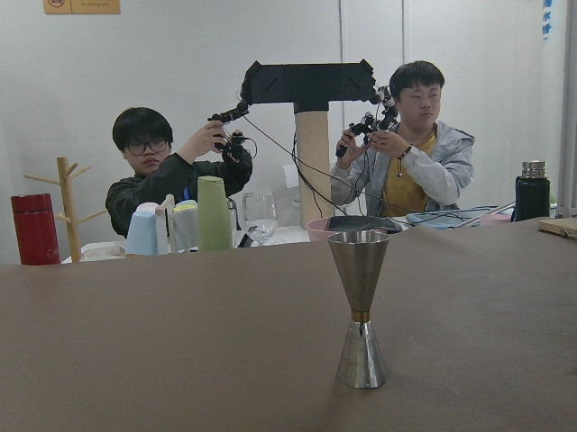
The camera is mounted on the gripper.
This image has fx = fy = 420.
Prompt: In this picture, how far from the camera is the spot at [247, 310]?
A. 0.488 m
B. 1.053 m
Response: A

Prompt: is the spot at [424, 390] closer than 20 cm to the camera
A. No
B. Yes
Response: A

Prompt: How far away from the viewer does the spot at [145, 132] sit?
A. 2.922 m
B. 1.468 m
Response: B

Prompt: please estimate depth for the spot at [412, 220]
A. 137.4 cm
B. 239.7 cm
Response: A

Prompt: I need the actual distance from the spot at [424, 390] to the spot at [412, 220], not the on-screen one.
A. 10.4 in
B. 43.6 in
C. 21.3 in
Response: B

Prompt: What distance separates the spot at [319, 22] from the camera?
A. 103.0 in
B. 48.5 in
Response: A

